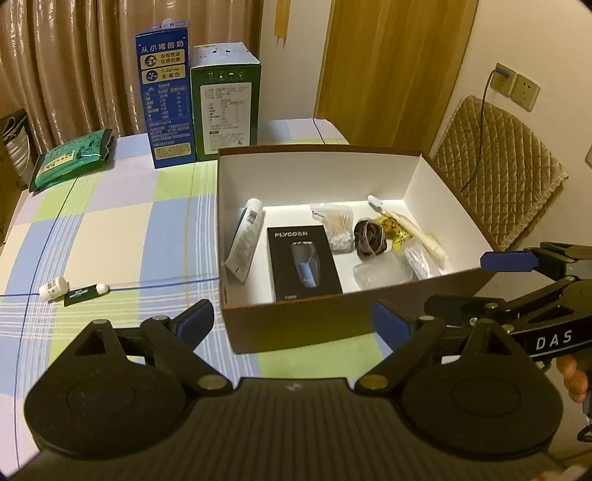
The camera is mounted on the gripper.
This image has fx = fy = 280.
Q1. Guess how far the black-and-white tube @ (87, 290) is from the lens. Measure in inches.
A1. 11.9in

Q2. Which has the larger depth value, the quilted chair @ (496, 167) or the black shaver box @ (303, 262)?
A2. the quilted chair

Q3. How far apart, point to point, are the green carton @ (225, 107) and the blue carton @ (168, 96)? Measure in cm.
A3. 10.9cm

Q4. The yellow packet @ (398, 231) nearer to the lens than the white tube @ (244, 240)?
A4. no

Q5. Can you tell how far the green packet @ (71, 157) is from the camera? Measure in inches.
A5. 17.1in

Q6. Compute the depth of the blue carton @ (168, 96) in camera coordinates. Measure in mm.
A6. 403mm

